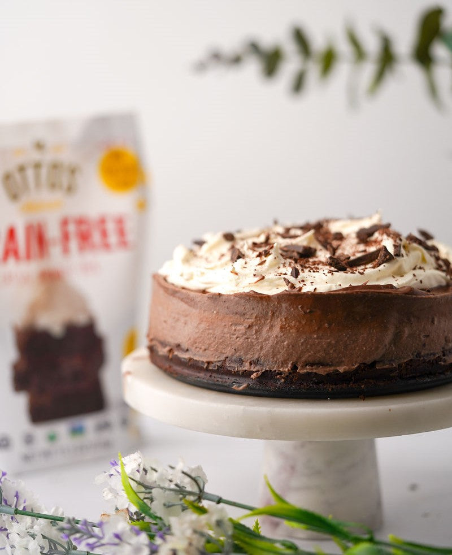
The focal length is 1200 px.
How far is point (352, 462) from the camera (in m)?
0.753
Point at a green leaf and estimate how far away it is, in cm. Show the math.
Location: (302, 520)
Edges: (247, 513), (352, 534)
Apparent size = sqrt((352 - 247)^2 + (534 - 513)^2) = 107 px
True size: about 4.8 cm
Depth = focal length * true size / apparent size = 1200 * 4.8 / 107 = 53.8 cm
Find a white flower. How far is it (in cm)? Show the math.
Location: (152, 482)
Edges: (95, 480), (203, 487)
Apparent size = sqrt((203 - 95)^2 + (487 - 480)^2) = 108 px
True size: about 5.2 cm
Depth = focal length * true size / apparent size = 1200 * 5.2 / 108 = 57.8 cm
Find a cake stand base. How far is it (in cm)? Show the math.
Location: (324, 481)
Edges: (264, 474), (378, 484)
Apparent size = sqrt((378 - 264)^2 + (484 - 474)^2) = 114 px
True size: about 7.2 cm
Depth = focal length * true size / apparent size = 1200 * 7.2 / 114 = 75.8 cm
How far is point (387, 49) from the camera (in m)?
0.606
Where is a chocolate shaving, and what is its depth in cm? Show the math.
Location: (297, 251)
Edges: (280, 250), (316, 251)
Apparent size = sqrt((316 - 280)^2 + (251 - 250)^2) = 36 px
True size: about 2.1 cm
Depth = focal length * true size / apparent size = 1200 * 2.1 / 36 = 70.0 cm
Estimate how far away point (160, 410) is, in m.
0.694
